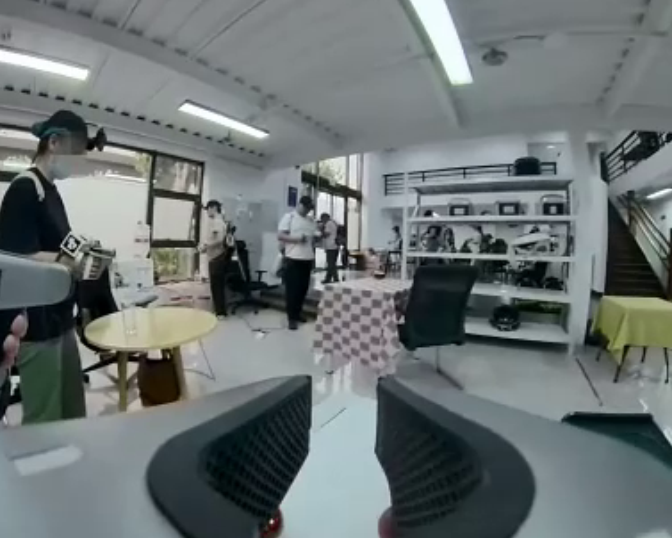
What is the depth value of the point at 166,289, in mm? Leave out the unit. 3897
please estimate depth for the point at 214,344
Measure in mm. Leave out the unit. 2833
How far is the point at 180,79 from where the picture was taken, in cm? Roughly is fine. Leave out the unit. 235
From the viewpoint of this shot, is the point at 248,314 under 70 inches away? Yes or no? no
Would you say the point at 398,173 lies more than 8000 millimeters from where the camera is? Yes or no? no
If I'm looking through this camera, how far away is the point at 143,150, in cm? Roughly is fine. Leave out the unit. 373
